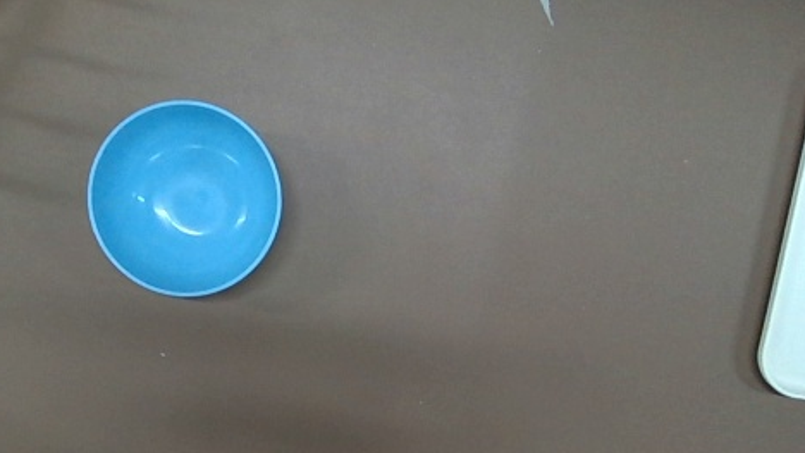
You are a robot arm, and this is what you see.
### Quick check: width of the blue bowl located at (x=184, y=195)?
13.5 centimeters

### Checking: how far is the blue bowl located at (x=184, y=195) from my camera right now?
50.2 centimeters

